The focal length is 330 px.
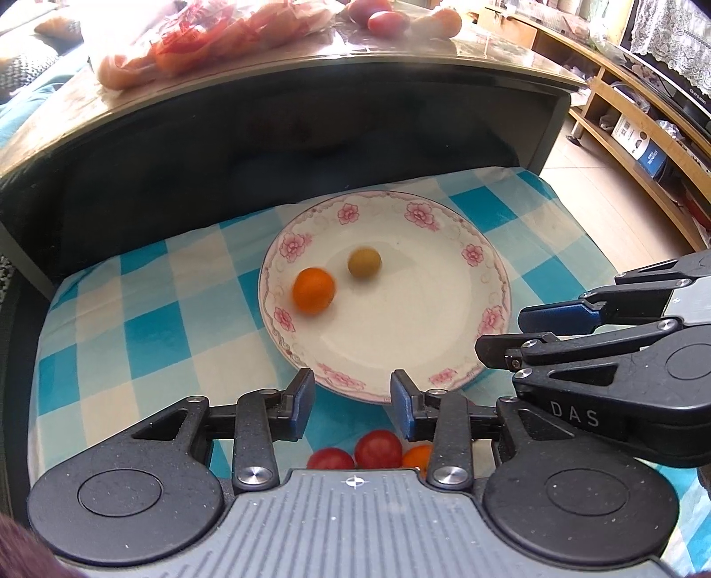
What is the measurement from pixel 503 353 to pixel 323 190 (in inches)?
9.02

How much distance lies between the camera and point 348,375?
0.674 feet

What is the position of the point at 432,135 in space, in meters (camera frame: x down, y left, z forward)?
(-0.159, -0.075, 0.286)

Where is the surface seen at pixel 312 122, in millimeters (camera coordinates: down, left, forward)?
(-143, 34, 237)

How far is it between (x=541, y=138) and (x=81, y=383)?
1.780 feet

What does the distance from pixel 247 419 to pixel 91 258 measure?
29.7 centimetres

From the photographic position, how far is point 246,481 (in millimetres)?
60

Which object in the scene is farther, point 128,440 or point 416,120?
point 416,120

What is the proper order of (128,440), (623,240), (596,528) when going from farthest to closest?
1. (623,240)
2. (128,440)
3. (596,528)

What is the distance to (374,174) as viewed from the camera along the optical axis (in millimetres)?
308

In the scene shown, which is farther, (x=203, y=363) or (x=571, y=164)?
(x=571, y=164)

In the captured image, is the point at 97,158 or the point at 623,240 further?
the point at 623,240

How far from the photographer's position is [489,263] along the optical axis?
240 mm

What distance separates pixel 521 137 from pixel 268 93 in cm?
28.4

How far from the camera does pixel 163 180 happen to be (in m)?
0.23

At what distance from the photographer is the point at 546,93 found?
0.860 ft

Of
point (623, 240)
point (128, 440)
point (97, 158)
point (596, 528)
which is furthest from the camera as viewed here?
point (623, 240)

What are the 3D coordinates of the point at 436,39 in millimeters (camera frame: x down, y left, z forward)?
(-249, -78, 237)

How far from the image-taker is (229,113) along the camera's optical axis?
205mm

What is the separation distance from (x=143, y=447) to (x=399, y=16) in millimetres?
329

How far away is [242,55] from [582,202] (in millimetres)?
946

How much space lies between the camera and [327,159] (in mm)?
275

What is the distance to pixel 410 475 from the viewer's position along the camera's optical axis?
62mm
